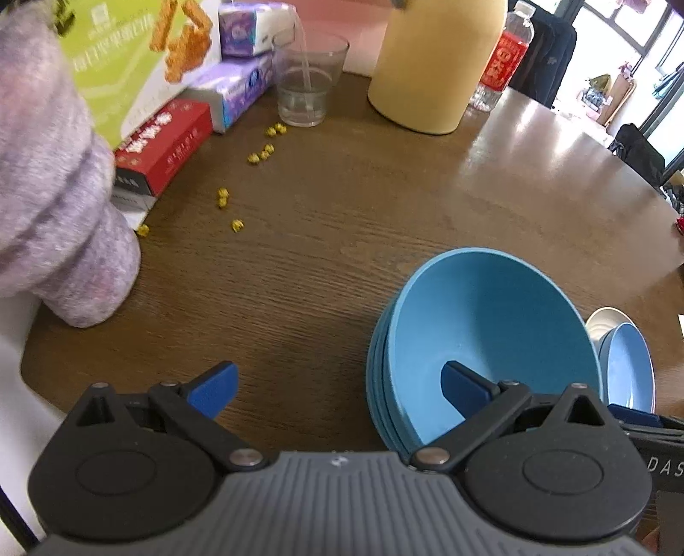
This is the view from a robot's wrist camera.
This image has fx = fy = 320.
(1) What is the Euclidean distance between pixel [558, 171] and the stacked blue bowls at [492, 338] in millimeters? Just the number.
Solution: 416
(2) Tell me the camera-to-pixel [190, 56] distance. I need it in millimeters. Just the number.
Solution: 246
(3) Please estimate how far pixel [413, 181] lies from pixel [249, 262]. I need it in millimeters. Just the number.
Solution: 203
